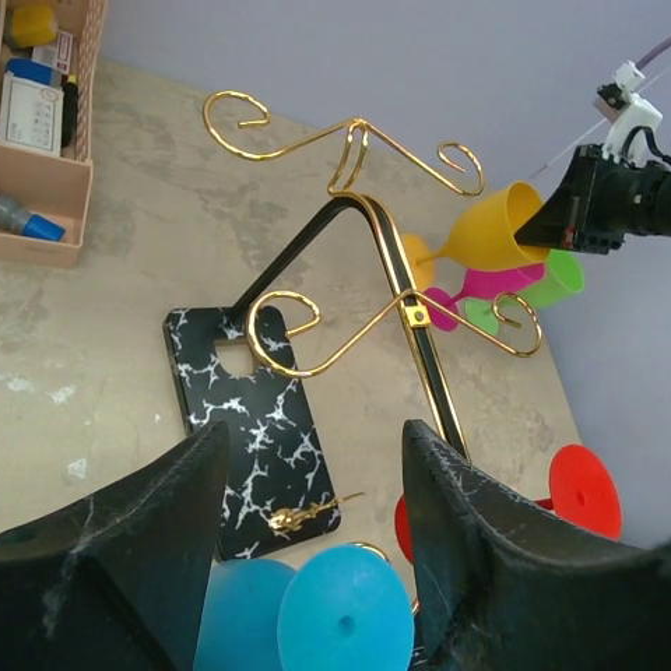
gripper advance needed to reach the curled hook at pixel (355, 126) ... 0.317 m
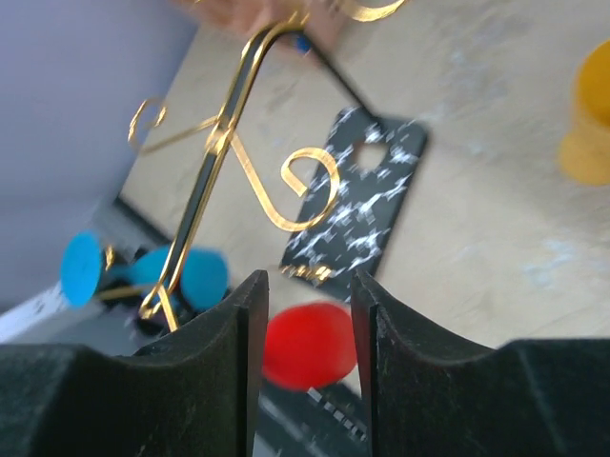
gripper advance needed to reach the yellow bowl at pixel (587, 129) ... 0.180 m
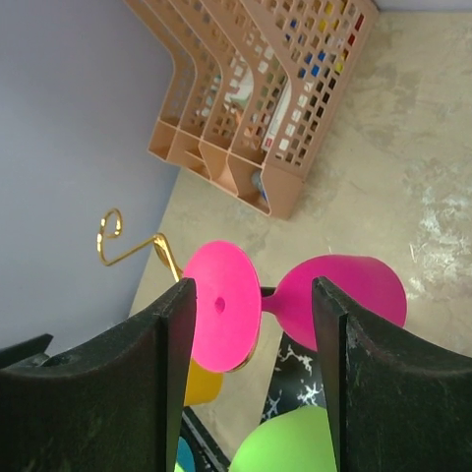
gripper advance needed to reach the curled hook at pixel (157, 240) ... 0.105 m
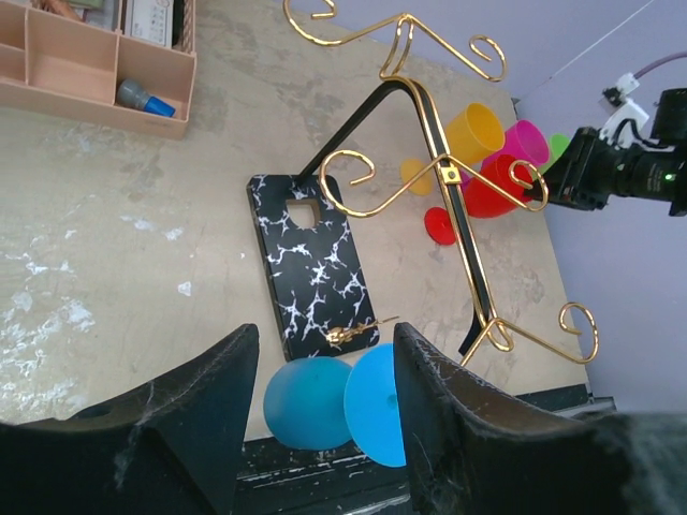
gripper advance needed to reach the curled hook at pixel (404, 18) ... 0.344 m
